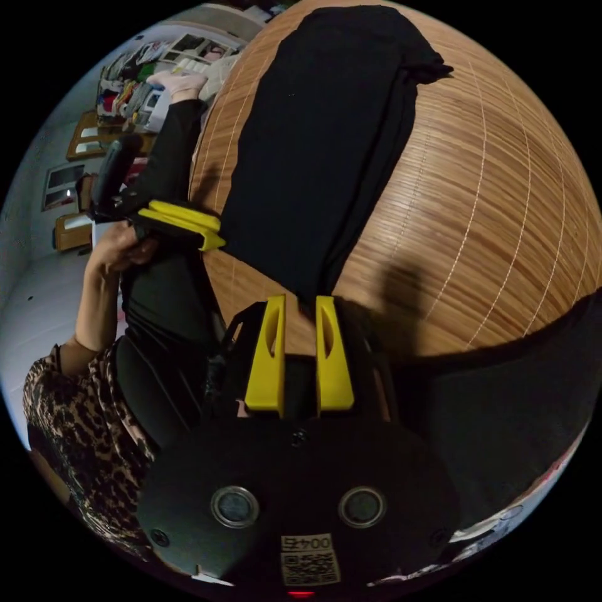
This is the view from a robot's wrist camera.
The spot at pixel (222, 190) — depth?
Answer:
230mm.
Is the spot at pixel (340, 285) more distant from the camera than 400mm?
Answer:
No.
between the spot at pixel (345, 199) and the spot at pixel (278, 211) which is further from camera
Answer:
The spot at pixel (278, 211).
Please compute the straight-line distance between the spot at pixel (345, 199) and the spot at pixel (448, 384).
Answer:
206mm.
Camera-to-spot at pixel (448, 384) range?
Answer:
126mm.
